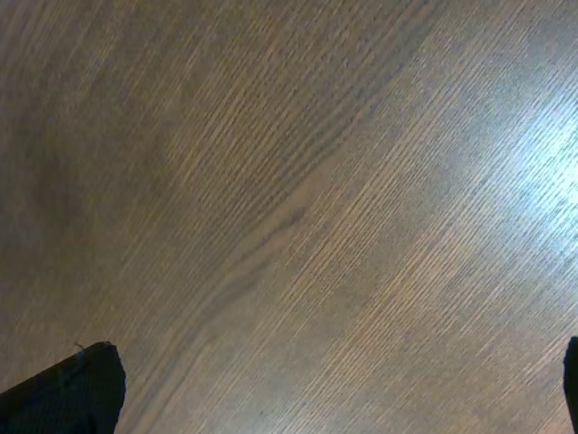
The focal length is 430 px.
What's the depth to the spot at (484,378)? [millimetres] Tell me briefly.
274 mm from the camera.
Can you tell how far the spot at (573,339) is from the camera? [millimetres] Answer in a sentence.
That's 263 mm.
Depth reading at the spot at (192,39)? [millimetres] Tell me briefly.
Depth: 233 mm.
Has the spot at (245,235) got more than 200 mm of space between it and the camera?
Yes
